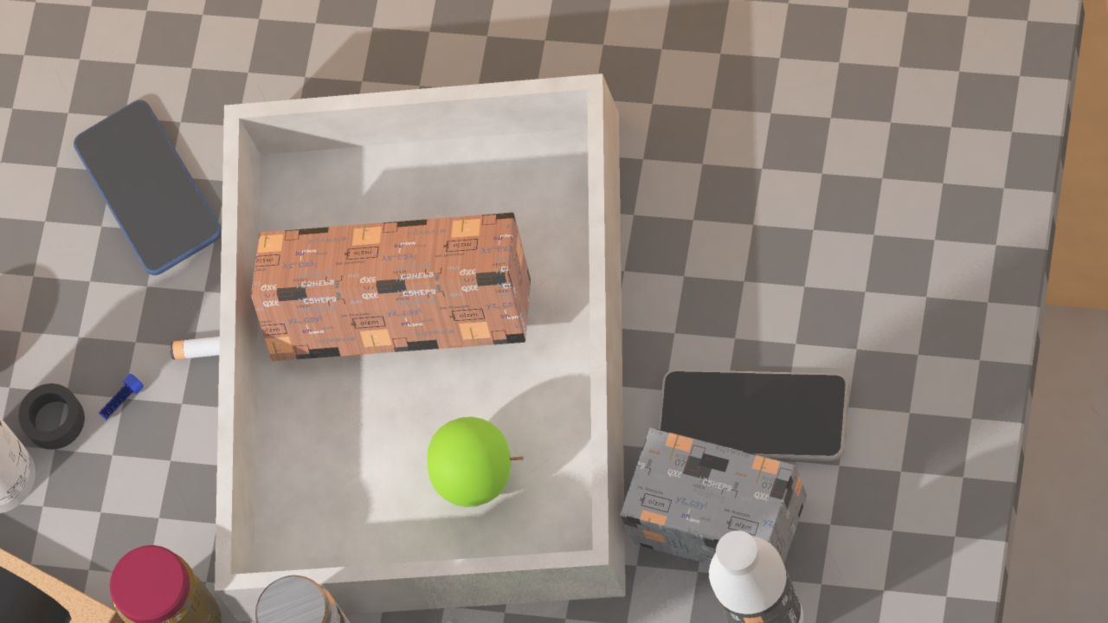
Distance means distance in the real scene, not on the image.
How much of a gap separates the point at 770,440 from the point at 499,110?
342 millimetres

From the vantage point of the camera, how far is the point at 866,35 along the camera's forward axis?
3.798m

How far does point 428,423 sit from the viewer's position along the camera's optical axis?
3.740 meters

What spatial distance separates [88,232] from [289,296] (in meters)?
0.235

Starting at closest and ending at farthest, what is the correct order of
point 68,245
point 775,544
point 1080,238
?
1. point 775,544
2. point 68,245
3. point 1080,238

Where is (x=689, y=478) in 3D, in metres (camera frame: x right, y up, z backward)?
(0.101, -0.125, -3.614)

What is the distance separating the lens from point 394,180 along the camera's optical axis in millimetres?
3822

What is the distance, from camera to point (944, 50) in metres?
3.781

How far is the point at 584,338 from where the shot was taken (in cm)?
374.3

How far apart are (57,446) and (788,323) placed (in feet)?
1.899

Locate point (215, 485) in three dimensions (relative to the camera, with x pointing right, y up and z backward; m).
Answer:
(-0.262, -0.135, -3.757)

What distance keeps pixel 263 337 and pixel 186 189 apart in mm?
143

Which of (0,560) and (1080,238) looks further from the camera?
(1080,238)

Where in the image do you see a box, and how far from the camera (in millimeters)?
(709,497), 3606 millimeters

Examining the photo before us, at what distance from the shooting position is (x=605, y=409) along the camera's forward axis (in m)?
3.640

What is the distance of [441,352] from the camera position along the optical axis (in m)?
3.761

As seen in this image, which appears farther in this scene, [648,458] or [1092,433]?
[1092,433]

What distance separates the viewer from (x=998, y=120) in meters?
3.751
